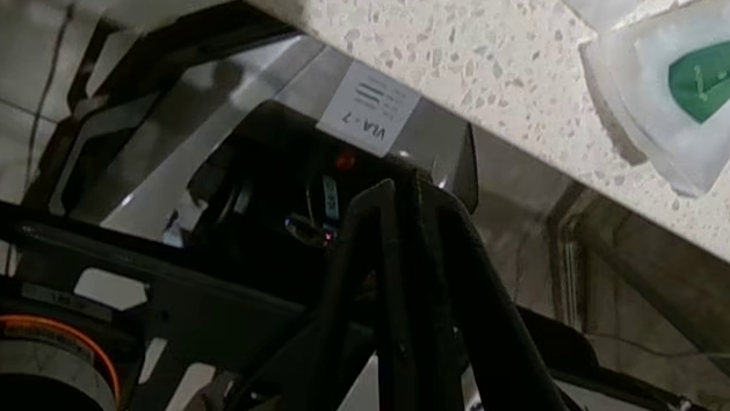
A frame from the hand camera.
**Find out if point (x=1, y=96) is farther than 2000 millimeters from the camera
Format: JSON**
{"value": false}

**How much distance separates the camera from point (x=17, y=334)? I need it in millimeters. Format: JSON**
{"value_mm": 306}

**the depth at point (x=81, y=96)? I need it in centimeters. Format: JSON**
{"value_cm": 113.5}

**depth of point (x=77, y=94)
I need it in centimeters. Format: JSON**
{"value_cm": 113.4}

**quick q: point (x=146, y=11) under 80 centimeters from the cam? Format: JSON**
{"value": false}

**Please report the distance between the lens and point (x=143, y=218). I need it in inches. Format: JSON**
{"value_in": 37.1}

